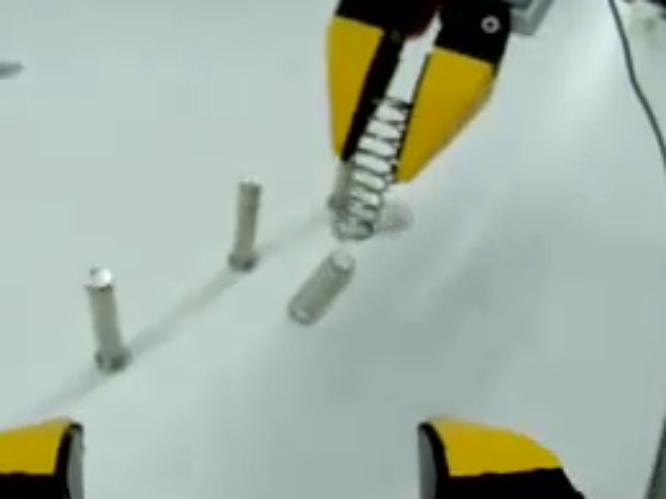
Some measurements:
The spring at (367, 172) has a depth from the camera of 18.4cm.
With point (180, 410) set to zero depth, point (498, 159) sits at 22.1cm.
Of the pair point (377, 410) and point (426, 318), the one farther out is point (426, 318).
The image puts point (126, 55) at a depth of 48.8cm.
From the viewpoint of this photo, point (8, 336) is 23.1cm away.
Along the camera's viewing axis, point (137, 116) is 40.2cm out.
